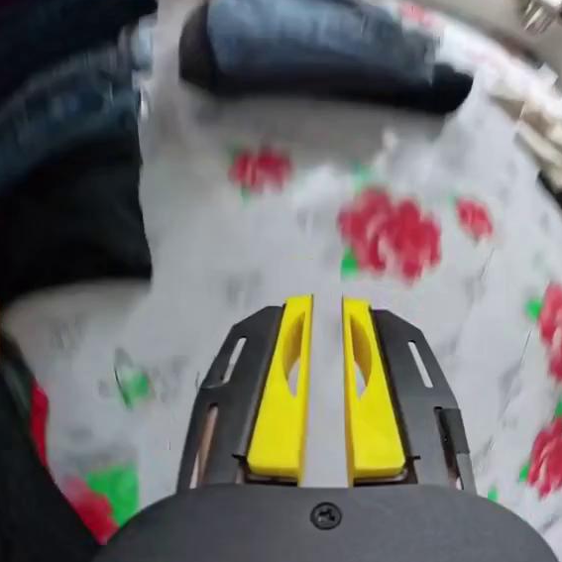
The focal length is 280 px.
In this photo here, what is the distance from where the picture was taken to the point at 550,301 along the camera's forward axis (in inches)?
11.58

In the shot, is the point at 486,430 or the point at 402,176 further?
the point at 402,176

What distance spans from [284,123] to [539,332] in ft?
1.555

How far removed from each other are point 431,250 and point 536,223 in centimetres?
28.7

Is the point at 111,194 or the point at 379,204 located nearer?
the point at 111,194

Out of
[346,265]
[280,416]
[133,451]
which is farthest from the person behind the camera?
[346,265]

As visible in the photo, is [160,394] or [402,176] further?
[402,176]

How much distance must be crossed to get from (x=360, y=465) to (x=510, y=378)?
326mm

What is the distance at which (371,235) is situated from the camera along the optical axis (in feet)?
1.002

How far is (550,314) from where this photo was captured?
0.937ft

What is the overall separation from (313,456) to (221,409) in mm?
188

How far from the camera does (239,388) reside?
0.079 meters

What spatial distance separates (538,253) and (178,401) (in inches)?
21.55

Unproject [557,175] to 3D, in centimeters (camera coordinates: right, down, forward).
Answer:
(64.9, -27.6, 42.4)

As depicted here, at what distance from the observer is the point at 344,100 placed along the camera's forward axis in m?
0.388

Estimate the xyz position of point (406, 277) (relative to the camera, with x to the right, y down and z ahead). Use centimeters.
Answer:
(13.9, -0.6, 28.8)

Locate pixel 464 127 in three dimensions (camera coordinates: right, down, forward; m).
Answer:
(0.355, -0.323, 0.435)

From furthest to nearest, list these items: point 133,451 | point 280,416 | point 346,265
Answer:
point 346,265
point 133,451
point 280,416

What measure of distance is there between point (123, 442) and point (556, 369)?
53.5 cm

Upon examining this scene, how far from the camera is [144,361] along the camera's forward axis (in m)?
0.234

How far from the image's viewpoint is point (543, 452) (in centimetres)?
20.4

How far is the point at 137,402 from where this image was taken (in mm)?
220

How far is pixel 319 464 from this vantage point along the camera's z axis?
0.211m
